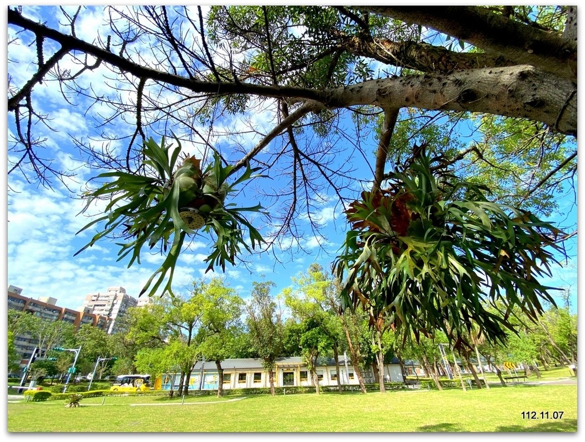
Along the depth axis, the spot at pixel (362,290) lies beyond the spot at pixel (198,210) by 43 cm.
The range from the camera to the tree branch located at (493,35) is 187 cm.
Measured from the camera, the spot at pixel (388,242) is 230 cm away.
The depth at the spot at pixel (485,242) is 216 cm.
